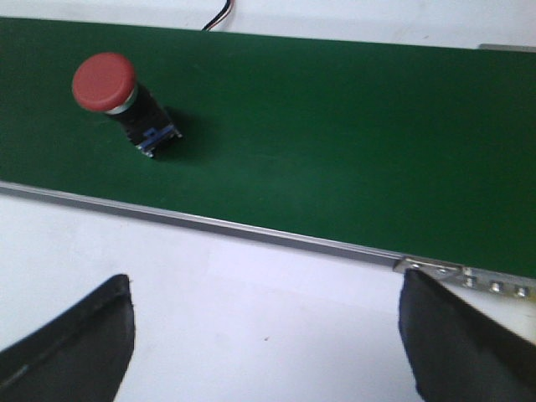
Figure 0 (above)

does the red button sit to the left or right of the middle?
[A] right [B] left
[B] left
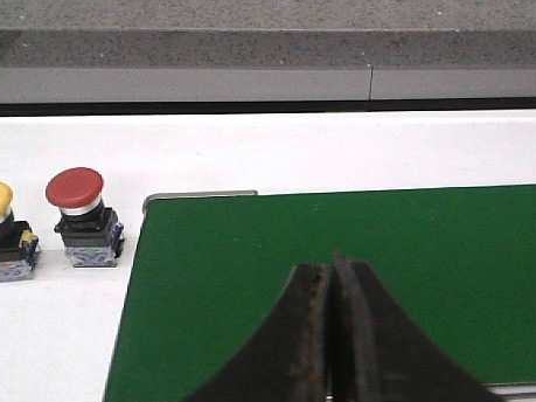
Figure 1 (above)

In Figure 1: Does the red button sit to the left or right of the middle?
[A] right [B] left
[B] left
